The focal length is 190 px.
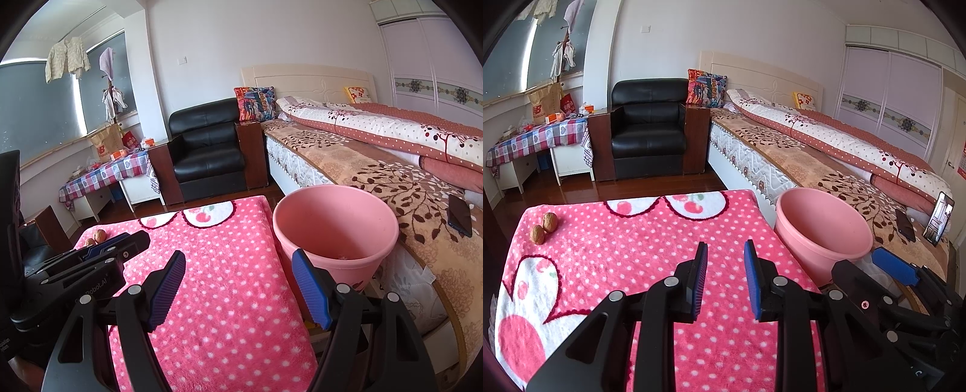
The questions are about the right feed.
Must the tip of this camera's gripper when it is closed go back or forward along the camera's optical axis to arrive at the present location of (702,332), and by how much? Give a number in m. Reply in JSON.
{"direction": "forward", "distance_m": 0.035}

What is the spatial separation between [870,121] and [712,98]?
232.0cm

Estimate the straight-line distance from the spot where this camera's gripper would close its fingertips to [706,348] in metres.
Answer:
0.13

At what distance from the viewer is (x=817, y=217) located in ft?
1.42

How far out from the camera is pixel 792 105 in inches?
80.78

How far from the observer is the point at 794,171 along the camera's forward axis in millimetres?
615

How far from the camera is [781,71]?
1.80 meters

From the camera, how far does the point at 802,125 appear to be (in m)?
0.85

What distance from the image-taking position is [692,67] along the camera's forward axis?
1546mm

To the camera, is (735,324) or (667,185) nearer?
(735,324)

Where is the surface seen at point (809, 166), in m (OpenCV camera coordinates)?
(0.306, -0.117, 0.622)

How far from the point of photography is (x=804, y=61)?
6.006ft

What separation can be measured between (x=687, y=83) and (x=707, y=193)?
1.60 m

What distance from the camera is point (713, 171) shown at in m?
1.55

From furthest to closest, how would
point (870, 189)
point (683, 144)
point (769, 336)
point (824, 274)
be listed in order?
point (683, 144) → point (870, 189) → point (824, 274) → point (769, 336)

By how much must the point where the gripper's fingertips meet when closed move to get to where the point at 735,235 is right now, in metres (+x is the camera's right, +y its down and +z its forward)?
(0.017, 0.027, 0.176)

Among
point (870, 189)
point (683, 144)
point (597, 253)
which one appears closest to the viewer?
point (597, 253)

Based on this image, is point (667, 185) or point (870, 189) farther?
point (667, 185)

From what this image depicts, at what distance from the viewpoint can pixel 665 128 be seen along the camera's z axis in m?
1.32

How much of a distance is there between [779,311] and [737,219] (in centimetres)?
27.1

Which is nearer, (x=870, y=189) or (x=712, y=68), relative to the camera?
(x=870, y=189)

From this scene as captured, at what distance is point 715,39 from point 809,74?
1372mm

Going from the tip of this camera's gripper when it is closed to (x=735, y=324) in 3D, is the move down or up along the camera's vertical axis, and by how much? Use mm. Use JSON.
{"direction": "down", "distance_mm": 111}

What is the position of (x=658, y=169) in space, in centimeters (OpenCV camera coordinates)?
(-51.3, -21.9, 134.0)

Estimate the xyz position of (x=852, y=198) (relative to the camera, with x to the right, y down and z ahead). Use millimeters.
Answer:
(377, -2, 457)

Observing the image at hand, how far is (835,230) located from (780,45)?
2.34 m

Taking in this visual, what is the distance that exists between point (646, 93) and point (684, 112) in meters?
0.56
